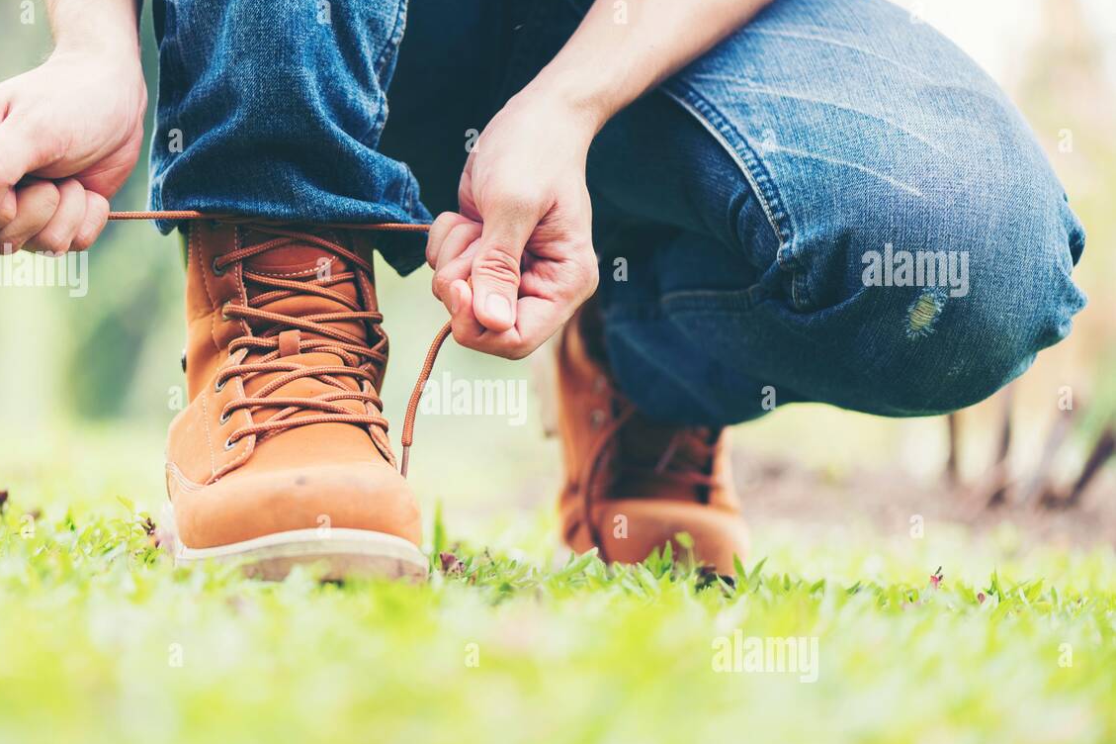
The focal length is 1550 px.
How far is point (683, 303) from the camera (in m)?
0.84
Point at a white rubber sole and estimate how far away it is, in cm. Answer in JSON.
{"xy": [318, 554], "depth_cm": 64.0}
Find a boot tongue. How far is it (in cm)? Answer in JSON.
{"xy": [304, 306], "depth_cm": 71.1}
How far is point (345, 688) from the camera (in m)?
0.50
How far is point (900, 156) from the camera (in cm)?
72.9
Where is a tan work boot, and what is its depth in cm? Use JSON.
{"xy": [286, 409], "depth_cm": 68.6}
